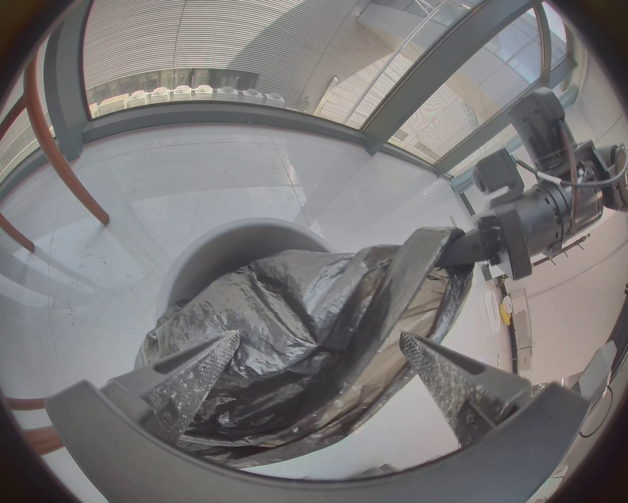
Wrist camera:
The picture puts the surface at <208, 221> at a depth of 39 centimetres.
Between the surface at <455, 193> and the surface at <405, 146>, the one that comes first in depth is the surface at <405, 146>.
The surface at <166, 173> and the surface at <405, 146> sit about 163 centimetres from each other.
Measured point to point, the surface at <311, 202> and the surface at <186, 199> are 39 centimetres apart.
